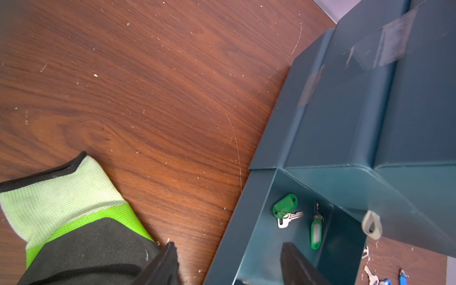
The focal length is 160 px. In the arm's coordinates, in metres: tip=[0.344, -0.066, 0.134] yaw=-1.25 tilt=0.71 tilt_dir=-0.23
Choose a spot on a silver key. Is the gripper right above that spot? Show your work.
Silver key: at (290, 216)
Where the gripper would land: (189, 208)
Offset right in the image ≈ 0.155 m
Offset up in the image ≈ -0.020 m
Image right, in the arm's axes = (cos(yaw), sin(yaw)) = (cos(-1.25), sin(-1.25)) = (0.315, -0.949)
Image up, in the arm's axes = (-sin(yaw), cos(yaw)) = (0.949, 0.315)
Move = offset right · image right + offset up · image up = 0.155 · (0.315, -0.949) + (-0.020) · (0.949, 0.315) = (0.030, -0.153) m
New position = tip + move = (0.344, -0.066) + (0.030, -0.153) = (0.374, -0.219) m
Distance to move = √(0.030² + (-0.153)²) = 0.156 m
Lined up (within 0.02 m)? 0.156 ≥ 0.02, so no
